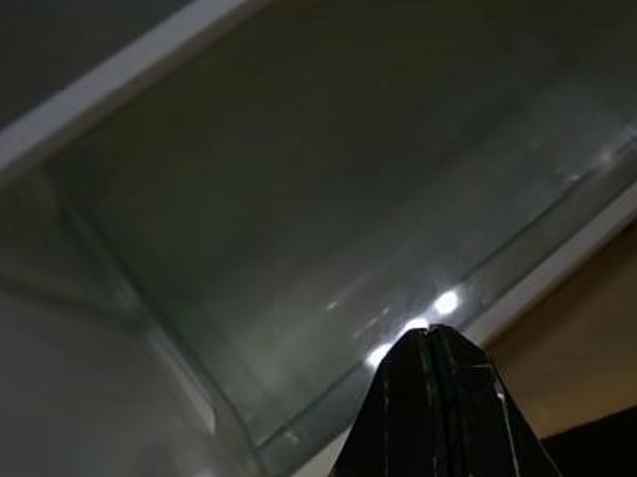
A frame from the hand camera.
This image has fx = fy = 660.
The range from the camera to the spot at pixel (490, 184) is 0.594 m.
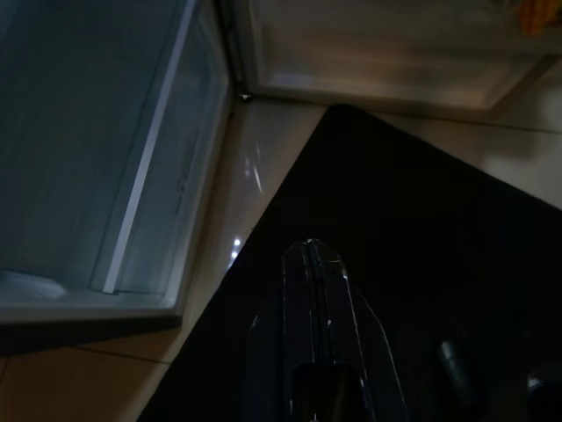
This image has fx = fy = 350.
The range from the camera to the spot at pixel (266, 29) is 0.558 m.
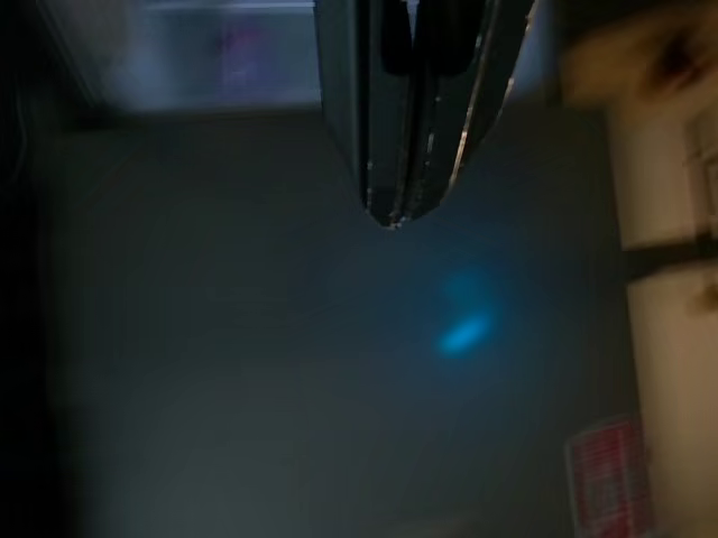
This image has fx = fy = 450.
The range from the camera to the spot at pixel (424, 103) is 0.073 m.
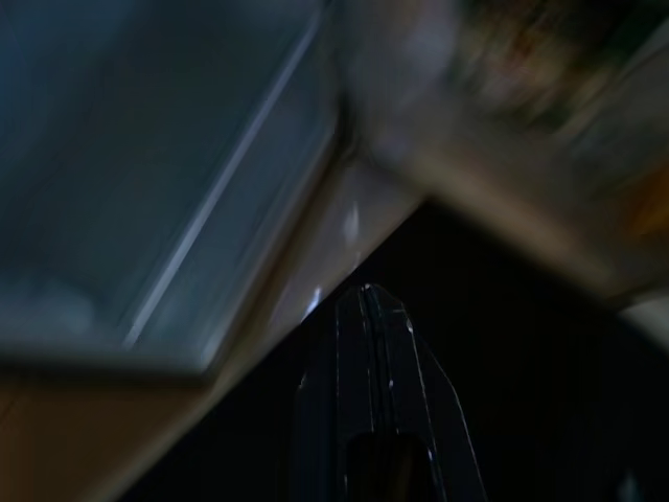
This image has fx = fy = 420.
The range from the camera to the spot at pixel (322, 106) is 0.650 m.
